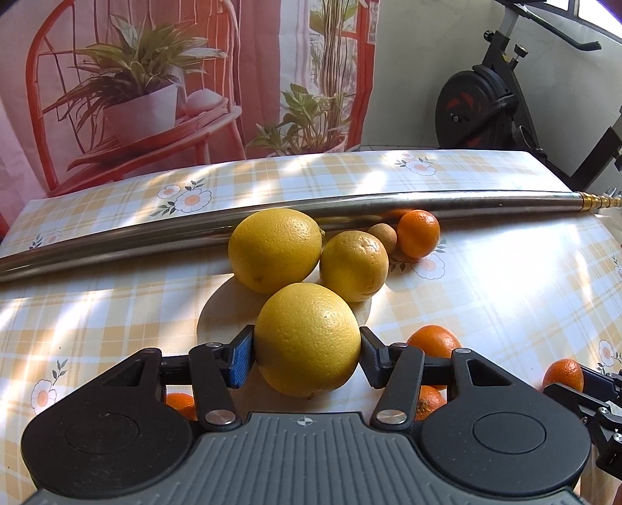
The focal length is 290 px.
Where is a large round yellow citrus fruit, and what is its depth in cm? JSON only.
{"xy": [308, 339], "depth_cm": 11.4}
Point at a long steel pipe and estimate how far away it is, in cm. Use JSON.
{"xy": [447, 202], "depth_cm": 23.3}
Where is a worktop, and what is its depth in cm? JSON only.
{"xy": [97, 311], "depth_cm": 17.9}
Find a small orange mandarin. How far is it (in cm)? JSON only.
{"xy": [418, 233], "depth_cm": 20.4}
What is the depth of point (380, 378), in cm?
9.4
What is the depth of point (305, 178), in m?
0.294
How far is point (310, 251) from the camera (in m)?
0.175
